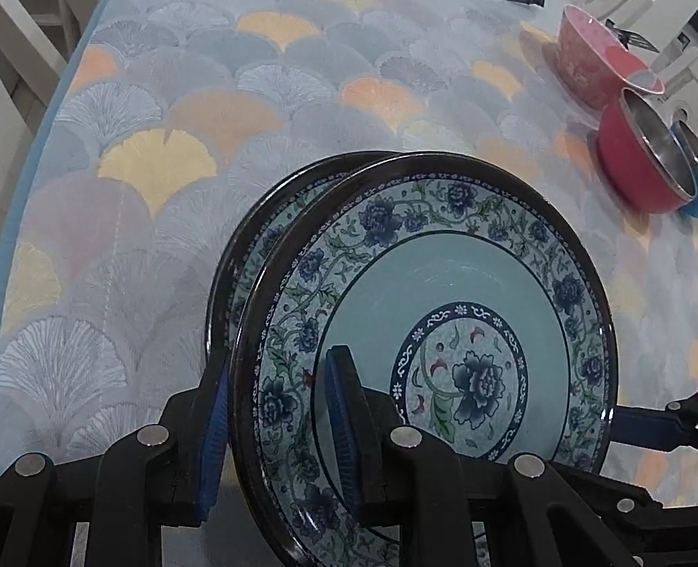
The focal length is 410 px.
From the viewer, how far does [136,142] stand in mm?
172

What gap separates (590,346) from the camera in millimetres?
172

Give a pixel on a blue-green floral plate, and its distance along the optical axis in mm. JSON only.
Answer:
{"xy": [443, 342], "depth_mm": 152}

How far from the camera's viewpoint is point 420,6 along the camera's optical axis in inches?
12.57

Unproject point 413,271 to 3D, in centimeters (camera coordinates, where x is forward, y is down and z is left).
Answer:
(15.1, -0.4, -2.4)

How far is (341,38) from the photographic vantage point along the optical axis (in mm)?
257

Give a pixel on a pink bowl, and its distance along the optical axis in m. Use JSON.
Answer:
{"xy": [594, 57], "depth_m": 0.310}

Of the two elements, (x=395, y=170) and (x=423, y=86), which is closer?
(x=395, y=170)

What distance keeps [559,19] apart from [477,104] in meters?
0.459

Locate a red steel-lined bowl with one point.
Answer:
(644,164)

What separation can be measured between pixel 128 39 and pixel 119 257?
0.149m

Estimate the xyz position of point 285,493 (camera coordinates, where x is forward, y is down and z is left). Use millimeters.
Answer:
(110, 63, 16)

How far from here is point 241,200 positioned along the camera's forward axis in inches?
7.17

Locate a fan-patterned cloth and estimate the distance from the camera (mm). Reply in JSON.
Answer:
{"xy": [283, 73], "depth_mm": 223}

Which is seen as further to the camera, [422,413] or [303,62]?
[303,62]

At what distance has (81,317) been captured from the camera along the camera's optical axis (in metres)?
0.137

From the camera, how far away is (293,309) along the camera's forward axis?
0.124 m

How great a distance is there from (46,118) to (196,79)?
0.088m

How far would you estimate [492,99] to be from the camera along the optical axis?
0.954 feet

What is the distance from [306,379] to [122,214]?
109 millimetres

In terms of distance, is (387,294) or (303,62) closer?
(387,294)
